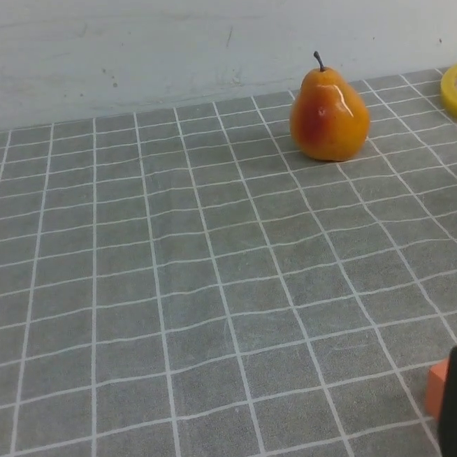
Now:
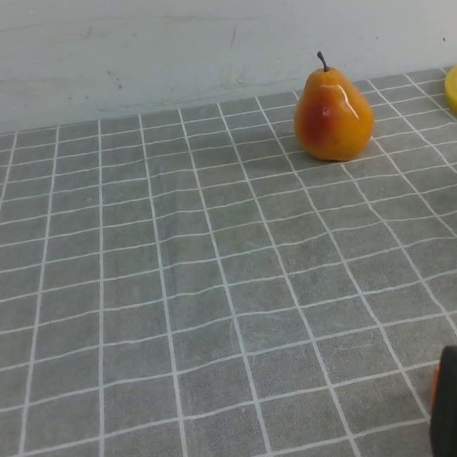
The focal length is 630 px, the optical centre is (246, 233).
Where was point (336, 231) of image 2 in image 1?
[331, 232]
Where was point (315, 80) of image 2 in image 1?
[311, 80]
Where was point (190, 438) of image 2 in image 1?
[183, 438]
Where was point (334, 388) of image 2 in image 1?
[328, 388]
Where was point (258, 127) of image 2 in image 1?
[253, 127]
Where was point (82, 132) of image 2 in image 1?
[76, 130]
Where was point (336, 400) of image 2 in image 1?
[330, 401]
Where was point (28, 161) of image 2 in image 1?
[22, 158]
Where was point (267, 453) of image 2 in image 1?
[260, 454]
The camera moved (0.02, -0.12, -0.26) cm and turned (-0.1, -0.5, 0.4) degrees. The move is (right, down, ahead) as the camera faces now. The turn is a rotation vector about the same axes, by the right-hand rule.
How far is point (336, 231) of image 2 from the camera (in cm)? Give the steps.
Match in image 1: (331, 232)
Lens distortion: small
Corrected for the turn = (331, 232) rotated by (0.1, 0.5, -0.4) degrees = (337, 230)
Disparity in x = 337 - 336 = 1 px, too small to triangulate
Depth ≈ 54.1 cm
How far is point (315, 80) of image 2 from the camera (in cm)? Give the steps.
Match in image 1: (311, 80)
Lens distortion: small
Corrected for the turn = (311, 80) rotated by (0.1, 0.5, -0.4) degrees = (316, 78)
Disparity in y = 78 - 80 = -2 px, too small to triangulate
Depth ≈ 60.2 cm
